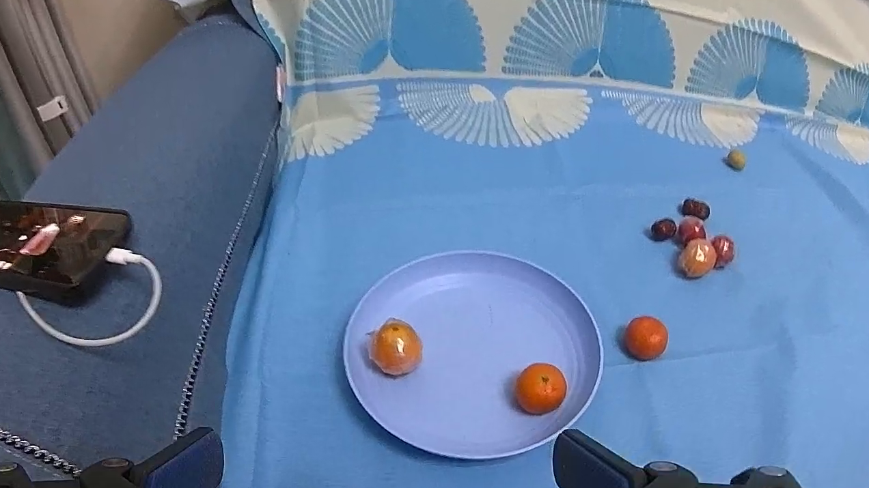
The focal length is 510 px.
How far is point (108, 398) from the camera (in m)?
0.264
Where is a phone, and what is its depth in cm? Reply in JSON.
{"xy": [37, 252], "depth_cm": 27.5}
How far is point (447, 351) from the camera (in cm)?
40.4
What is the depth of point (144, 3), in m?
0.757
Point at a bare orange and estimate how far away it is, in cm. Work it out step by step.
Location: (541, 388)
Edges: (540, 363), (540, 414)
Apparent size = 414 − 363 = 51 px
Physical size ≈ 3.7 cm
Distance from the camera = focal length × physical size ÷ apparent size = 510 × 3.7 ÷ 51 = 37.0 cm
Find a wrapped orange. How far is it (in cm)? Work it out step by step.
Location: (397, 348)
Edges: (394, 319), (394, 377)
Apparent size = 377 − 319 = 58 px
Physical size ≈ 4.4 cm
Distance from the camera = focal length × physical size ÷ apparent size = 510 × 4.4 ÷ 58 = 38.7 cm
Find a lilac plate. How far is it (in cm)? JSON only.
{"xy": [475, 290], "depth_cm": 43.9}
